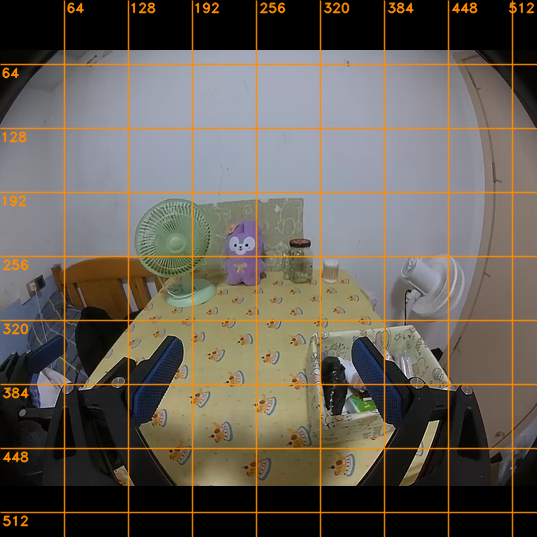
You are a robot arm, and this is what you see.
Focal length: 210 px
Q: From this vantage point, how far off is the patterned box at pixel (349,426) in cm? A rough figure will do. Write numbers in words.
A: eighteen centimetres
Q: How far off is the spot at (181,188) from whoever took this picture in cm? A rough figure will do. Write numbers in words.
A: sixty-eight centimetres
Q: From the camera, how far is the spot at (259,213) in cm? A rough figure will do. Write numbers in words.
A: seventy-three centimetres
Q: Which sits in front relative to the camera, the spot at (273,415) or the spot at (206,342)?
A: the spot at (273,415)
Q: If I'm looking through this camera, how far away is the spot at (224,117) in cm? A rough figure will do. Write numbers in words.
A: fifty-seven centimetres
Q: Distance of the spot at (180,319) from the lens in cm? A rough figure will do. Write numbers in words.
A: fifty-four centimetres
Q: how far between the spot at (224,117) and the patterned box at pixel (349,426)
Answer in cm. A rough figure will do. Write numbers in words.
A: eighty-eight centimetres
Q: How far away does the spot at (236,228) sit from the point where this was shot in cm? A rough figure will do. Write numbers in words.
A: seventy-one centimetres
